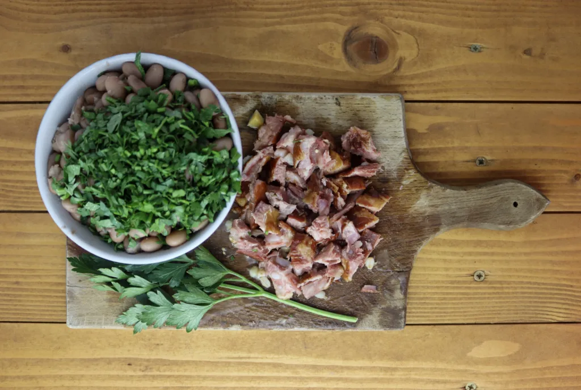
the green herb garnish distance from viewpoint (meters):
0.527
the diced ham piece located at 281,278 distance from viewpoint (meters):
0.529
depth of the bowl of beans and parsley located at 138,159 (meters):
0.436
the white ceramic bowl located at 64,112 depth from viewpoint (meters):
0.477
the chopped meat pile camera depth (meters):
0.524
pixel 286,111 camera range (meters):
0.537
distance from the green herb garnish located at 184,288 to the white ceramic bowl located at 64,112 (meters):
0.180
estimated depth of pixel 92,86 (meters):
0.481
